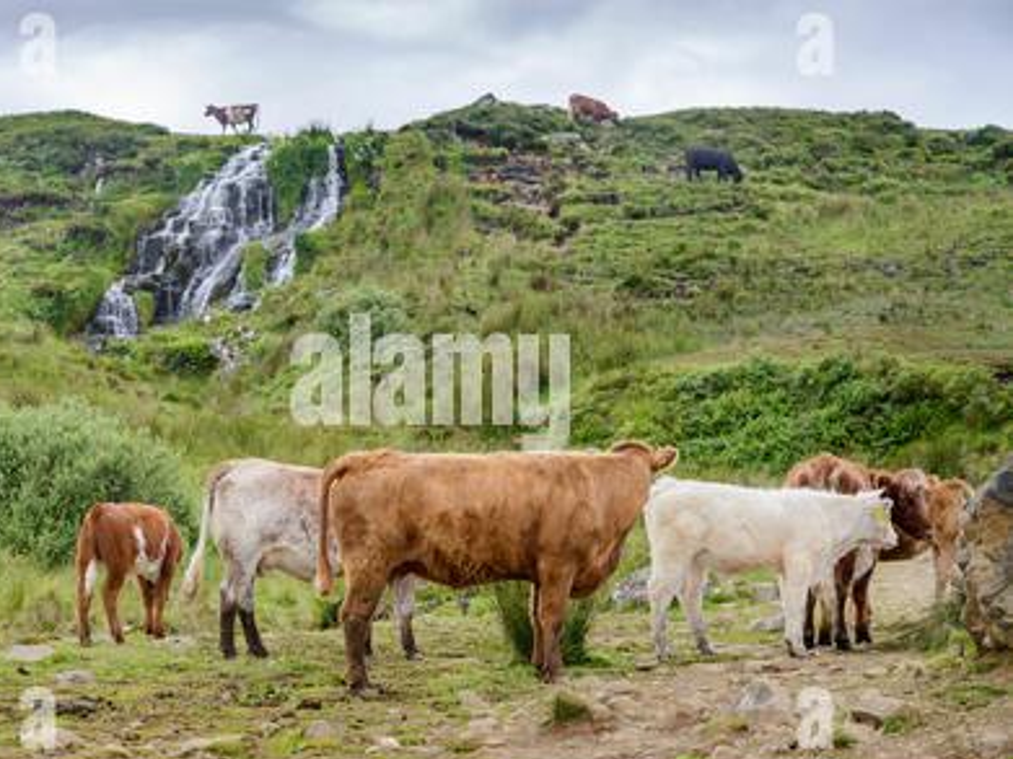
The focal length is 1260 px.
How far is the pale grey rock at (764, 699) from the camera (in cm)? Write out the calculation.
Endpoints: (735, 700), (793, 700)
True size ≈ 33.2 cm
Apparent size = 793 - 735 = 58 px
Distance from the camera = focal length · true size / apparent size = 1260 · 33.2 / 58 = 721.2 cm
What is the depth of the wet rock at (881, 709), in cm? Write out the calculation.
Endpoints: (852, 700), (905, 716)
True size ≈ 30.7 cm
Apparent size = √((905 - 852)² + (716 - 700)²) = 55 px
Distance from the camera = focal length · true size / apparent size = 1260 · 30.7 / 55 = 703.3 cm
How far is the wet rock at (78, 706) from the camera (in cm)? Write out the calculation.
Endpoints: (54, 705), (101, 708)
True size ≈ 32.1 cm
Apparent size = √((101 - 54)² + (708 - 705)²) = 47 px
Distance from the camera = focal length · true size / apparent size = 1260 · 32.1 / 47 = 860.6 cm
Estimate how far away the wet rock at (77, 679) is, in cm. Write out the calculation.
Endpoints: (54, 679), (95, 677)
True size ≈ 32.1 cm
Apparent size = √((95 - 54)² + (679 - 677)²) = 41 px
Distance from the camera = focal length · true size / apparent size = 1260 · 32.1 / 41 = 986.5 cm
